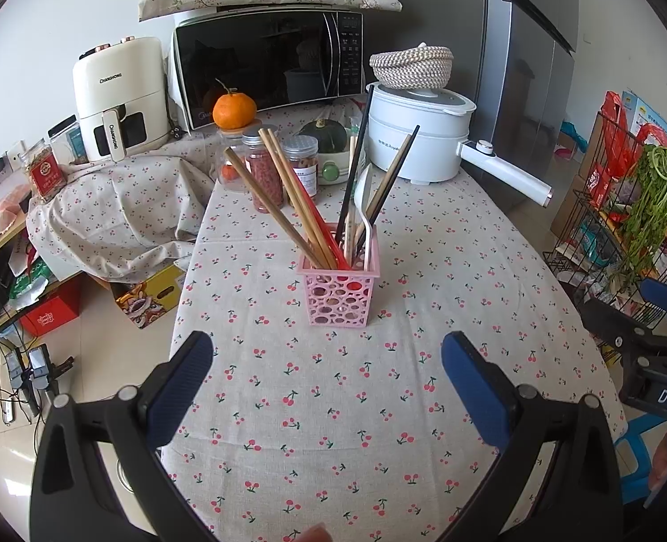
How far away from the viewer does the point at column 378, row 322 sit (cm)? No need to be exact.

roughly 33cm

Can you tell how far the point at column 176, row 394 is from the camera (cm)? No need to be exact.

roughly 7cm

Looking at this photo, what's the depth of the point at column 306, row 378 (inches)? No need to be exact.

roughly 11in

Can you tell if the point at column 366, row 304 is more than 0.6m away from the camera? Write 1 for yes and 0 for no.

0

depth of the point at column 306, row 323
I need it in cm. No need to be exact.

roughly 33cm

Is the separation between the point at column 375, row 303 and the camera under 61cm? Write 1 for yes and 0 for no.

1

